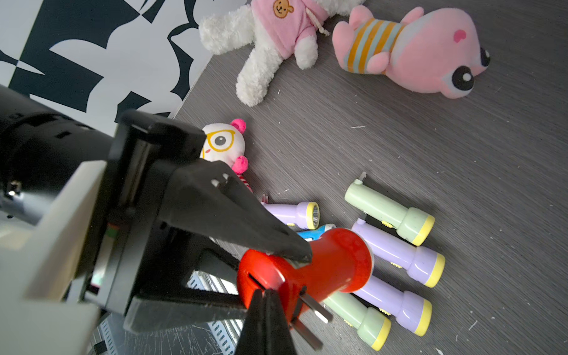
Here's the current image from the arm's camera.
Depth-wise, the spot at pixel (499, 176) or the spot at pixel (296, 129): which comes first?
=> spot at pixel (499, 176)
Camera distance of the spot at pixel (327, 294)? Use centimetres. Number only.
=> 12.1
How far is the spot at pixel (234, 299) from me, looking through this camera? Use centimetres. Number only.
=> 11.5
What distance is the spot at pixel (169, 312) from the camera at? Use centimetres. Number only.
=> 9.8
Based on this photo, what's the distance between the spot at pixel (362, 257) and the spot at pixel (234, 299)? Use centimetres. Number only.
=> 8.8
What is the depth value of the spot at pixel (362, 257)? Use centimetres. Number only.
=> 14.9
